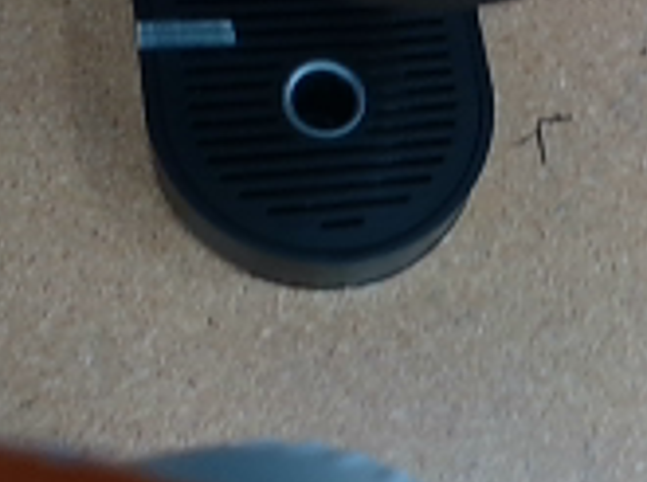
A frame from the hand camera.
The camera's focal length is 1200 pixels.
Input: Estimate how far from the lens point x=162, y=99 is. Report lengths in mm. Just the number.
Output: 401
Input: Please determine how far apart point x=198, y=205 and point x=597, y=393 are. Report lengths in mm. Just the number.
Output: 152
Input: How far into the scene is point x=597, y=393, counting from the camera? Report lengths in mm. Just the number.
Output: 414
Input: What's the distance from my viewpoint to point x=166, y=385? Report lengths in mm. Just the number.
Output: 400
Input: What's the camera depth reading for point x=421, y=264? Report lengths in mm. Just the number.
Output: 422
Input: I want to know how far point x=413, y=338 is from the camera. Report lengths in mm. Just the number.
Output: 413
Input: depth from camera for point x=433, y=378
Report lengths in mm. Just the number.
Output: 410
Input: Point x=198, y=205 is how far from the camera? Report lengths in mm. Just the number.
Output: 392
